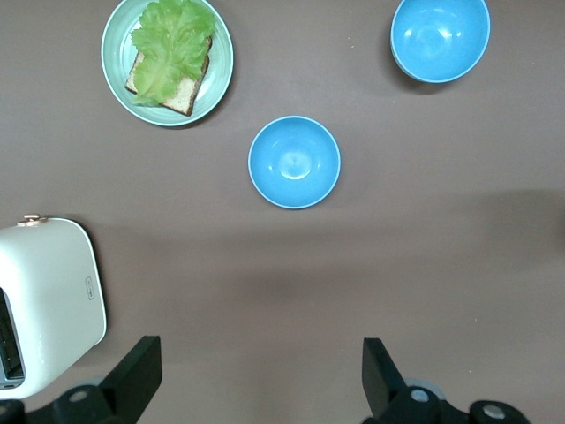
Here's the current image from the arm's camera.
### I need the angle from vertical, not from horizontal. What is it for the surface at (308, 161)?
78°

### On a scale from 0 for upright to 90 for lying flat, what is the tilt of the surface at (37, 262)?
2°

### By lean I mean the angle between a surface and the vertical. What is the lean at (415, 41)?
85°

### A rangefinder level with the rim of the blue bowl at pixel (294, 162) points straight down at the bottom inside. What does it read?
3.6 centimeters

